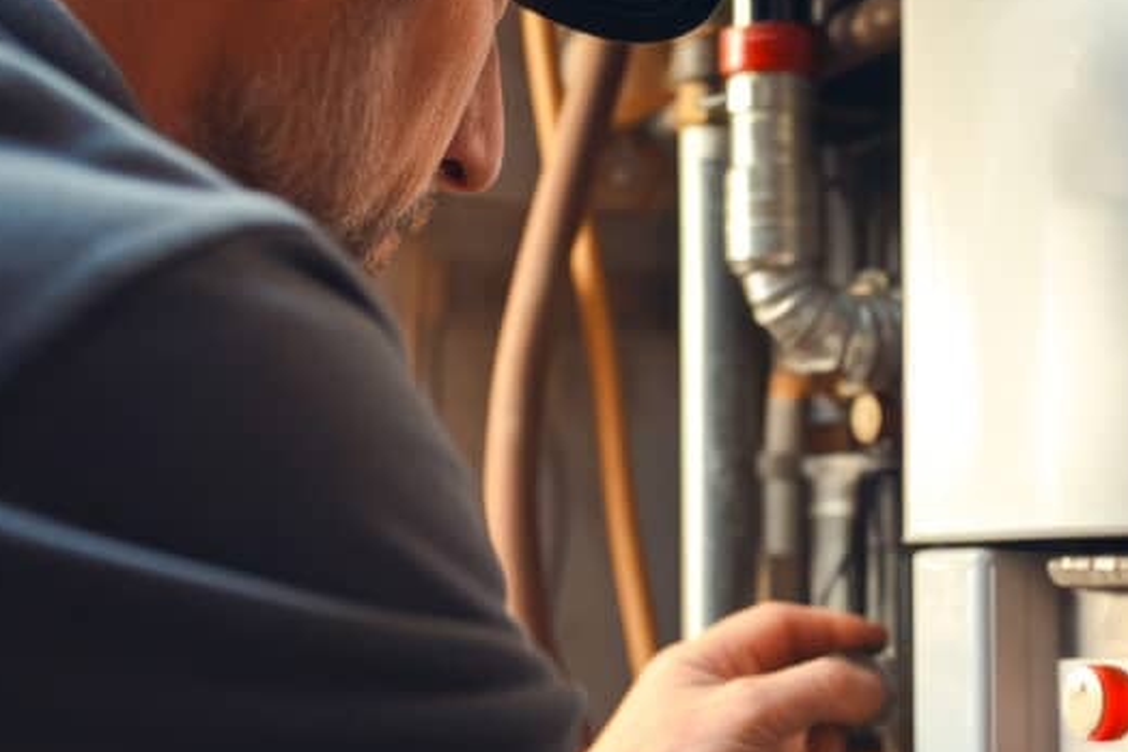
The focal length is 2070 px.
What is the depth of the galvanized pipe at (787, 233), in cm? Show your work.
Edge pixels: (729, 76), (861, 387)
True size: about 20.0 cm
Apparent size = sqrt((861 - 729)^2 + (387 - 76)^2) = 338 px
Depth = focal length * true size / apparent size = 2070 * 20.0 / 338 = 122.5 cm
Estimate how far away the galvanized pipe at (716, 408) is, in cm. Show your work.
Edge pixels: (719, 125), (719, 619)
True size: about 32.9 cm
Apparent size = 619 - 125 = 494 px
Depth = focal length * true size / apparent size = 2070 * 32.9 / 494 = 137.9 cm
